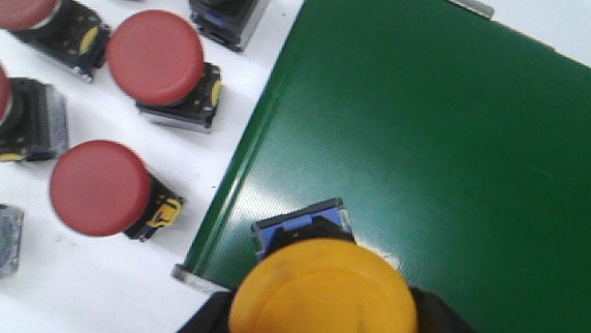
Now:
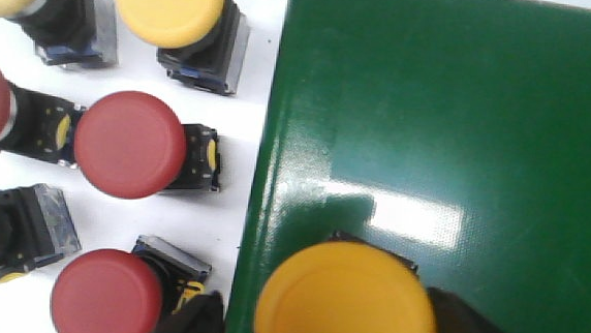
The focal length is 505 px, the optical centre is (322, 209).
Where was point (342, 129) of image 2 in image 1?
[336, 91]
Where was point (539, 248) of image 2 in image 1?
[471, 223]
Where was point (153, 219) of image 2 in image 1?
[142, 144]
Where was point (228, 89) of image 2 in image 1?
[240, 44]
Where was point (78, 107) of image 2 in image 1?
[103, 24]
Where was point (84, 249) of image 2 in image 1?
hidden
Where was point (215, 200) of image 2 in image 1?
[203, 140]
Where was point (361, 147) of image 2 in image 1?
[348, 109]
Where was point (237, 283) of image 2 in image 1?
[219, 197]
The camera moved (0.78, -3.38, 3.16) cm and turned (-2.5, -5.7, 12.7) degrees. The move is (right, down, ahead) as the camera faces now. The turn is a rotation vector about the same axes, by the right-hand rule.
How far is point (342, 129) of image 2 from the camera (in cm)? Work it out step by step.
In image 1: (336, 91)
Lens distortion: small
With the camera's turn undone = (336, 91) rotated by (2.5, 5.7, -12.7) degrees = (357, 61)
Parallax in y = 61 - 129 = -68 px
Pixels from centre = 61 - 209 = -148 px
Depth = (focal length * move down - pixels from centre * move ahead) / parallax = (505 * (-3.38) - (-148) * 3.16) / (-68) = (-1706.9 - (-467.68)) / (-68) = -1239.22 / (-68) = 18.2 cm
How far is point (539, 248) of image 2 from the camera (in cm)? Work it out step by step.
In image 1: (471, 223)
Lens distortion: small
With the camera's turn undone = (471, 223) rotated by (2.5, 5.7, -12.7) degrees = (524, 161)
Parallax in y = 161 - 248 = -87 px
Pixels from centre = 161 - 209 = -48 px
Depth = (focal length * move down - pixels from centre * move ahead) / parallax = (505 * (-3.38) - (-48) * 3.16) / (-87) = (-1706.9 - (-151.68)) / (-87) = -1555.22 / (-87) = 17.9 cm
